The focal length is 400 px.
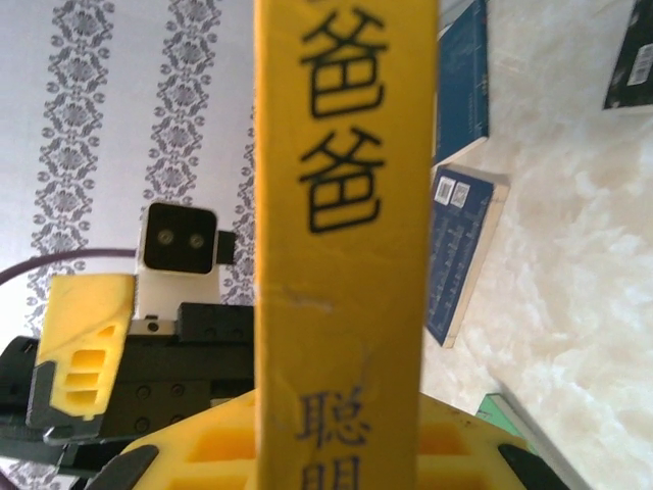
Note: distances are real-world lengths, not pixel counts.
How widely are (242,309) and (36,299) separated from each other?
48.7 cm

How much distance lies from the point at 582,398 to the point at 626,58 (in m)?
0.24

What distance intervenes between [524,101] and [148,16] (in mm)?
499

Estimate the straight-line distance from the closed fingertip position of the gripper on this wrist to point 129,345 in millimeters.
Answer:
150

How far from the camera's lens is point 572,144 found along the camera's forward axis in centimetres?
33.0

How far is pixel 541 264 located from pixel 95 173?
0.57m

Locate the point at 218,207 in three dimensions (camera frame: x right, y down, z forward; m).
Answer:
(-0.167, -0.064, 0.621)

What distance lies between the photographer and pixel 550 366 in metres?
0.32

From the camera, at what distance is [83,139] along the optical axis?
55.3cm

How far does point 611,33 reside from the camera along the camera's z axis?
1.019 ft

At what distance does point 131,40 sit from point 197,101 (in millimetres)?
114

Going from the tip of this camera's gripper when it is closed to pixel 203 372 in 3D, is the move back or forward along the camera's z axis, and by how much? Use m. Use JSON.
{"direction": "forward", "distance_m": 0.119}

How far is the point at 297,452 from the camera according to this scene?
4.8 centimetres

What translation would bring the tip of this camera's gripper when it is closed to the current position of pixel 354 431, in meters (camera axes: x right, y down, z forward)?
(0.003, -0.013, -0.045)

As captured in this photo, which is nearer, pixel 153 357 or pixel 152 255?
pixel 153 357

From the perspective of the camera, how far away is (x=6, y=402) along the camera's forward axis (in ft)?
0.74

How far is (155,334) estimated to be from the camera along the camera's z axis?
21.6 cm

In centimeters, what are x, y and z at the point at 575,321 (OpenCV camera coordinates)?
(19.2, 5.5, 30.6)

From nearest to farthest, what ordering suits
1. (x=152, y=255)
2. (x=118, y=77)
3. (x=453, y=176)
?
1. (x=152, y=255)
2. (x=453, y=176)
3. (x=118, y=77)

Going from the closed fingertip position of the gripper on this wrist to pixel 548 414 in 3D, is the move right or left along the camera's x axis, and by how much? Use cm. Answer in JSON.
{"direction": "right", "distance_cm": 17.6}

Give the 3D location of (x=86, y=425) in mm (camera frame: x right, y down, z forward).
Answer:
(-98, 71, 161)

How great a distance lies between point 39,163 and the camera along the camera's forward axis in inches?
21.37

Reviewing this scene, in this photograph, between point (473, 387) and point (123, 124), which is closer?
point (473, 387)

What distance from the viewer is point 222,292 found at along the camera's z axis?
2.121ft

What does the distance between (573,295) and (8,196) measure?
2.210 ft

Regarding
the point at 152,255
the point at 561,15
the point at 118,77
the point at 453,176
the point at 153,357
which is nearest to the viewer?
the point at 153,357

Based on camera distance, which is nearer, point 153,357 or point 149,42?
point 153,357
